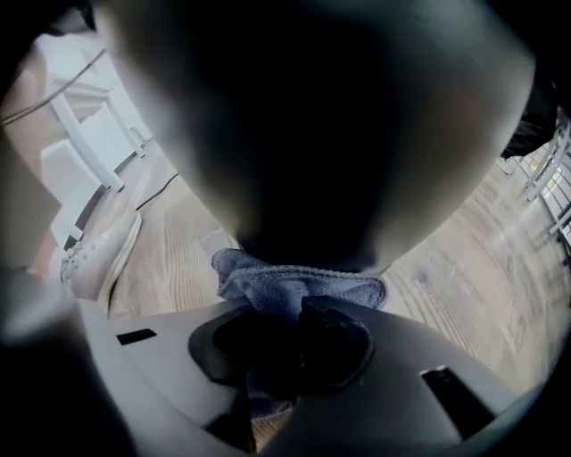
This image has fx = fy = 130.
Q: Check whether the distance from the camera to the bunched grey-blue cloth near (x=293, y=286) is below 1.9 inches.
A: nope
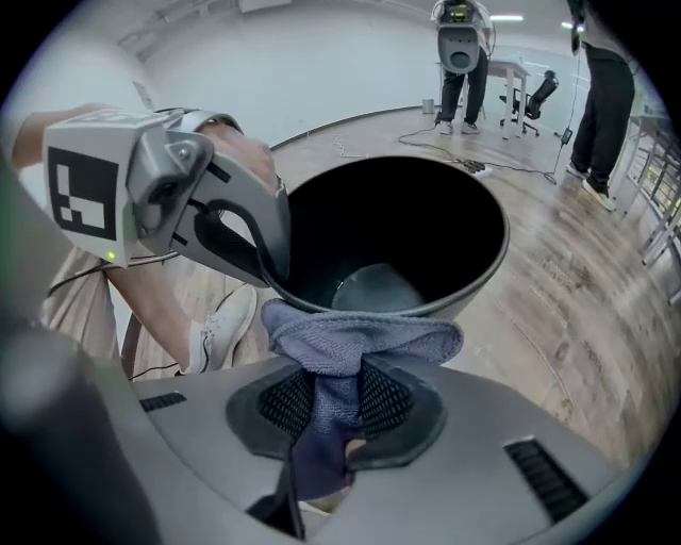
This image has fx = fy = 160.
Q: Check whether the distance from the camera to the blue cloth near (x=351, y=342) is below 1 inch.
A: nope
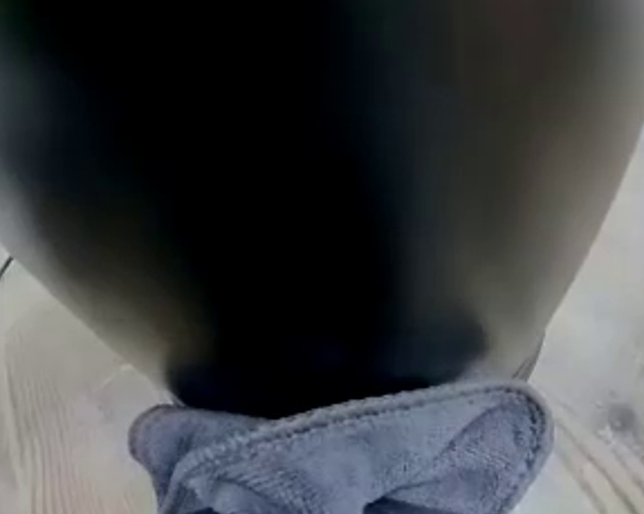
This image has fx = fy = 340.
Q: Check whether the distance from the camera to the spot at (x=472, y=485) is below 2 inches.
A: nope
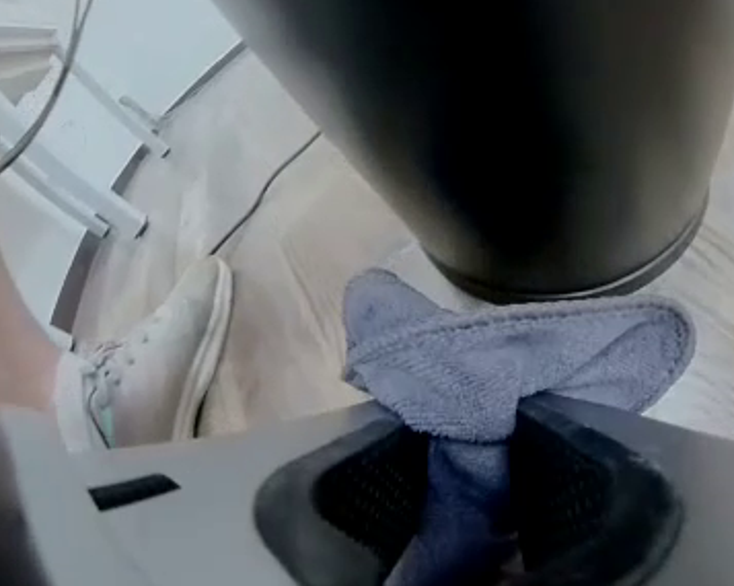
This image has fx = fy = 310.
Q: Check whether the distance from the camera to the blue cloth near (x=510, y=358) is below 2 inches.
A: nope
